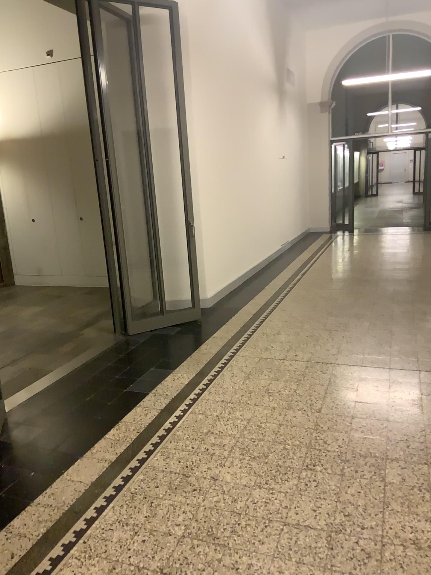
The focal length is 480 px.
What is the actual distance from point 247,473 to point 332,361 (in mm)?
1575

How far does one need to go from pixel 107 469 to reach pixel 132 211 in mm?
2717

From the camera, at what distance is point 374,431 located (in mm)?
2727

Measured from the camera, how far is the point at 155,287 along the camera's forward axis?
15.8ft

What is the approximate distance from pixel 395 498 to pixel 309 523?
1.42 ft

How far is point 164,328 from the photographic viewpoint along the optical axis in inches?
192

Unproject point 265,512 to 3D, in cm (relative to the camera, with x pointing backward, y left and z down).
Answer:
(-213, -23, 103)

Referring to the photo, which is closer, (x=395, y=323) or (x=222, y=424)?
(x=222, y=424)

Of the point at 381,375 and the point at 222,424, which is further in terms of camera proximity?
the point at 381,375

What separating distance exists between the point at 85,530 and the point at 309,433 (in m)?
1.32

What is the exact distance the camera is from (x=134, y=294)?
15.4 feet

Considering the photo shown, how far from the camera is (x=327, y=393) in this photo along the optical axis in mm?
3230

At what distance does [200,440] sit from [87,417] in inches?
31.4

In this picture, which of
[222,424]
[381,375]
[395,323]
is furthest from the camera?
[395,323]

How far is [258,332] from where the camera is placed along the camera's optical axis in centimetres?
455

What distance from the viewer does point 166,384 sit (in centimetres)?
354

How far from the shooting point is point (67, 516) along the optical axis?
81.5 inches

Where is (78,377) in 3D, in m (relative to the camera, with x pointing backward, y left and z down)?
(-3.72, 1.06, 0.75)

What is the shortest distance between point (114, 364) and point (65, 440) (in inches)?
46.4

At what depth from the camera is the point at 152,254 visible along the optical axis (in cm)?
475

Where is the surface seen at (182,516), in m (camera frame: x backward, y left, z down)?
(-2.14, 0.15, 1.06)

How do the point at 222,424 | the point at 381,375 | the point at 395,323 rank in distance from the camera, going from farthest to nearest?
the point at 395,323 → the point at 381,375 → the point at 222,424
